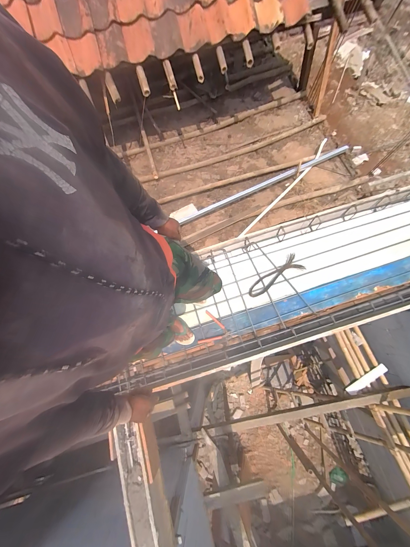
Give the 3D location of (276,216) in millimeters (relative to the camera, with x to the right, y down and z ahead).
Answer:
(688, -557, 1936)

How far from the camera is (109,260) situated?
0.730 feet

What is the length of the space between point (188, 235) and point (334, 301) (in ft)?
4.27

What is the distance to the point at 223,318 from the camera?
4.395 feet

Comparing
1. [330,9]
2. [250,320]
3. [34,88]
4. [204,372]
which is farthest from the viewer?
[330,9]

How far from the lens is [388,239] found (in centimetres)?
136.6

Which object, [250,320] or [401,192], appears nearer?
[250,320]

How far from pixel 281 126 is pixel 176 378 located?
277.8 cm

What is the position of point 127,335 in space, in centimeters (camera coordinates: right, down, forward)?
(-11.2, 8.9, 28.5)

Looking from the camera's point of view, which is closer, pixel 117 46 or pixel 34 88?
pixel 34 88

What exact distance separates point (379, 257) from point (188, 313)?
138.3cm

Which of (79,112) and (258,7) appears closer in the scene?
(79,112)

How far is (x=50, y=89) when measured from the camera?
0.523 feet

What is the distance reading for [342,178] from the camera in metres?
2.06

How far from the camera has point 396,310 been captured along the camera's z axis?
4.005 ft

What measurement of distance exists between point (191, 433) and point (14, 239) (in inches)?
110.05

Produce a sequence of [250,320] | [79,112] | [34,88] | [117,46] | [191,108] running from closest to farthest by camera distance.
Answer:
[34,88]
[79,112]
[250,320]
[117,46]
[191,108]

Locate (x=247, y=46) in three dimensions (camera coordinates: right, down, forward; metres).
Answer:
(0.329, -1.780, 1.559)

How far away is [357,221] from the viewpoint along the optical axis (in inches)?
60.21

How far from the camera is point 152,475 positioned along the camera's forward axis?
1106 millimetres

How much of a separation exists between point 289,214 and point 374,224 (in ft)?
2.24

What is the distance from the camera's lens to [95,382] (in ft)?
0.97

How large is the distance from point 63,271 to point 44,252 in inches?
0.88
